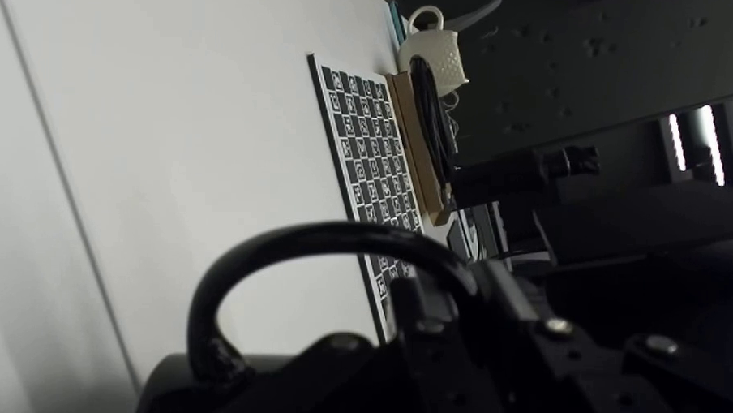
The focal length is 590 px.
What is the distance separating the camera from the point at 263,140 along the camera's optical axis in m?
0.355

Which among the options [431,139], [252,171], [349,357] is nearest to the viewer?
[349,357]

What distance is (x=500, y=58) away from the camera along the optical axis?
12.201 feet

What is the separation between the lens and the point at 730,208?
0.899 metres

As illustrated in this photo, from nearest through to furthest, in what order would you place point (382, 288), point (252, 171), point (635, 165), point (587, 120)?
point (252, 171) → point (382, 288) → point (587, 120) → point (635, 165)

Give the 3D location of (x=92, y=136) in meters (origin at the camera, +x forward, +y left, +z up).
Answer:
(0.204, 0.095, 0.024)

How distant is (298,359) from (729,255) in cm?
84.5

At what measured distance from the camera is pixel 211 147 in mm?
288

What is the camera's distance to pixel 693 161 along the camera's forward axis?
178.55 inches

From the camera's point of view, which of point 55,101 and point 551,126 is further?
point 551,126

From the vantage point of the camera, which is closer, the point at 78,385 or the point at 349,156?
the point at 78,385

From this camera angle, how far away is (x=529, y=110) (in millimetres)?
3701

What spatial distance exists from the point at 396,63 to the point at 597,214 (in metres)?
0.443

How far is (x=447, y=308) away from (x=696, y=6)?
3829 millimetres

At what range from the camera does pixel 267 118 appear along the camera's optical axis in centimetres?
37.0

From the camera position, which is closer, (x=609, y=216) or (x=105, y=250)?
(x=105, y=250)

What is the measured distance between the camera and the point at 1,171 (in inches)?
6.41

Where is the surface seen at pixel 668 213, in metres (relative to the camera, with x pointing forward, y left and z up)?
(0.952, -0.473, -0.012)

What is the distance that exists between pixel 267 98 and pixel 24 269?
0.775 ft

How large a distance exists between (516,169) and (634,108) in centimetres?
283.0

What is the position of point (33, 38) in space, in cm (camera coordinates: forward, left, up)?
(19.0, 10.7, 5.4)

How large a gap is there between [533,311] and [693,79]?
3780 mm

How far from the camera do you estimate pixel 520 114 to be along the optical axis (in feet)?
12.204
